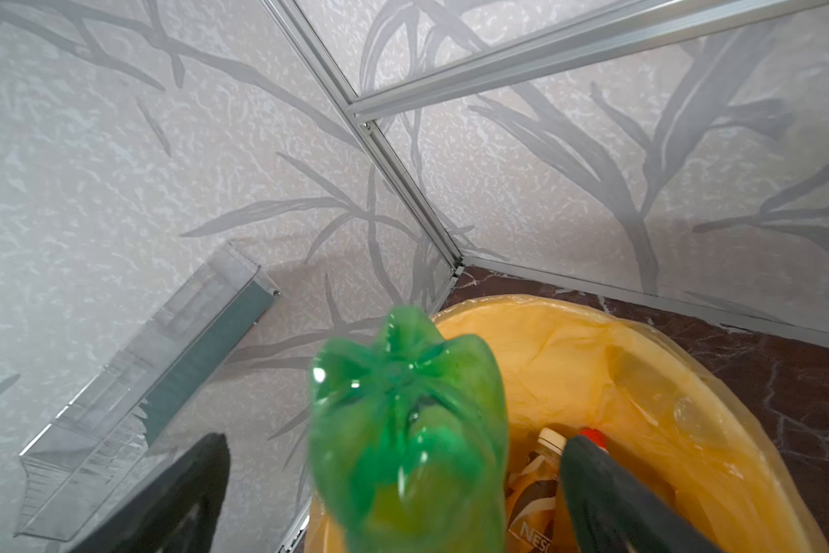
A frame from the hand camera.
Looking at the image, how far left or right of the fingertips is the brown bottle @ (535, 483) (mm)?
Right 152 mm
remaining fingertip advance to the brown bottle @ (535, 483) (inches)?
6.4 in
